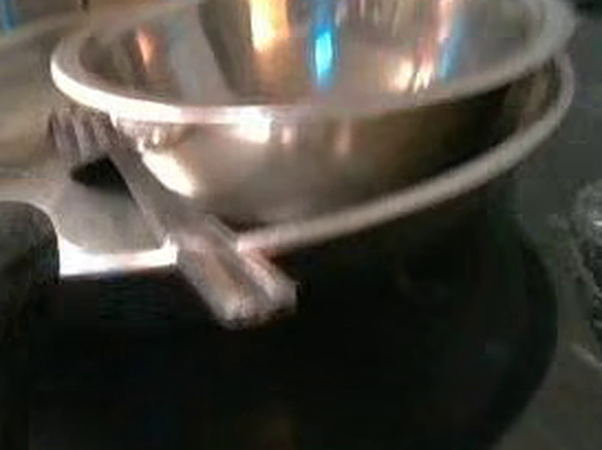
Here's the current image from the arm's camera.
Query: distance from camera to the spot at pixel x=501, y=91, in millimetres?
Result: 195mm
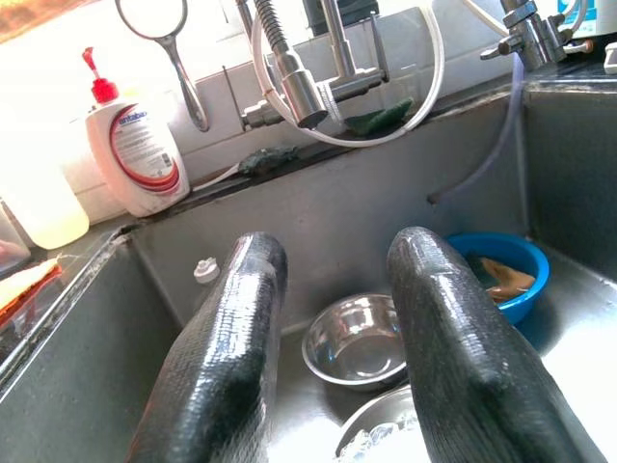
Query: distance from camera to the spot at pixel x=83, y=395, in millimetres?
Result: 295mm
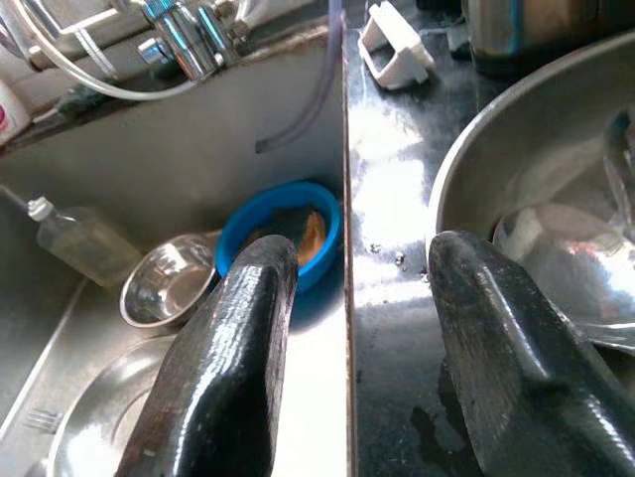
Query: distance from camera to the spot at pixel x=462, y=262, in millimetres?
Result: 79mm
